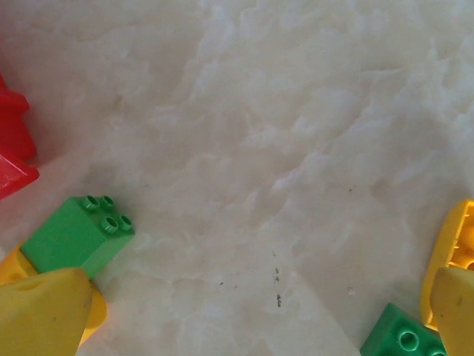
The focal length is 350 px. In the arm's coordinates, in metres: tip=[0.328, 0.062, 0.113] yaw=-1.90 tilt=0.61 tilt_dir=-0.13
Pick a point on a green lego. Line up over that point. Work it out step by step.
Green lego: at (85, 234)
Where the gripper would land: (286, 244)
Error right in the picture ≈ -0.102 m
Error up in the picture ≈ 0.007 m
Picture right, in the arm's axes = (cos(yaw), sin(yaw)) = (cos(-1.90), sin(-1.90)) = (-0.323, -0.946)
Picture up, in the arm's axes = (-sin(yaw), cos(yaw)) = (0.946, -0.323)
Move = error right × picture right + error up × picture up = -0.102 × (-0.323, -0.946) + 0.007 × (0.946, -0.323) = (0.040, 0.094) m
Goal = tip + move = (0.328, 0.062) + (0.040, 0.094) = (0.368, 0.156) m
Length of the move = √(0.040² + 0.094²) = 0.102 m
Lined up to begin with (within 0.02 m)? 0.102 ≥ 0.02, so no
